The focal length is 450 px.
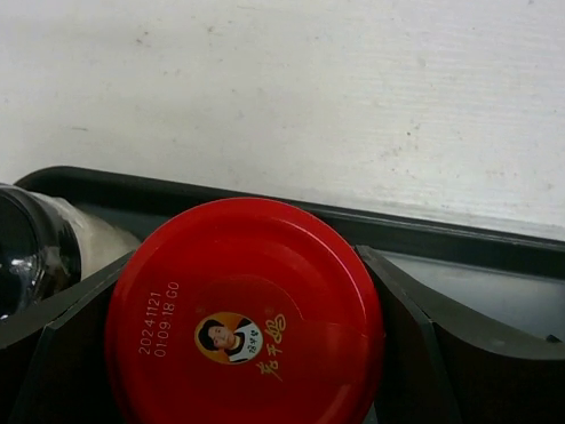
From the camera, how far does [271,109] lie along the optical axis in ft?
0.855

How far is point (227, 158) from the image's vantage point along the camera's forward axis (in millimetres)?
255

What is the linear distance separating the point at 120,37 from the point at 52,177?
102mm

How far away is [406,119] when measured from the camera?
0.258 m

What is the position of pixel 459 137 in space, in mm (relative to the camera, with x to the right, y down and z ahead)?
(99, -42, 255)

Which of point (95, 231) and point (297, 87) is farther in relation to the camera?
point (297, 87)

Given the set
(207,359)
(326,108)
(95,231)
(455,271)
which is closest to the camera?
(207,359)

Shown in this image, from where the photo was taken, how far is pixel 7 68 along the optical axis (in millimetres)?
270

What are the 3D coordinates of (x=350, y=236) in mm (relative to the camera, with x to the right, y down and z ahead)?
(35, 12, 234)

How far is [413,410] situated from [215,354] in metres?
0.043

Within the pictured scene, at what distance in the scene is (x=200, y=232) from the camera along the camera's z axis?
0.353ft

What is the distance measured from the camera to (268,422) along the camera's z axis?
9.9 centimetres

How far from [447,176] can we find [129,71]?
0.644 feet

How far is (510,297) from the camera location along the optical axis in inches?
9.30

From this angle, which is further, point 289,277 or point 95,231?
point 95,231

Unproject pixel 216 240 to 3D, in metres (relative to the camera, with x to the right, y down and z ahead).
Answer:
(-0.016, 0.007, 0.108)

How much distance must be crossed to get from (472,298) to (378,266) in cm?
13.9

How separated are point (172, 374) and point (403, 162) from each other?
188mm

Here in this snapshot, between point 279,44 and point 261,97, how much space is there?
0.121 feet

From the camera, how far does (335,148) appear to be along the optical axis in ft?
0.838

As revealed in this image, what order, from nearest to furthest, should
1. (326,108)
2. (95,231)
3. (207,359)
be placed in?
(207,359)
(95,231)
(326,108)

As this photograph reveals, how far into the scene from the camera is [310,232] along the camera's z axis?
108 mm

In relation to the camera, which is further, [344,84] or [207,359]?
[344,84]
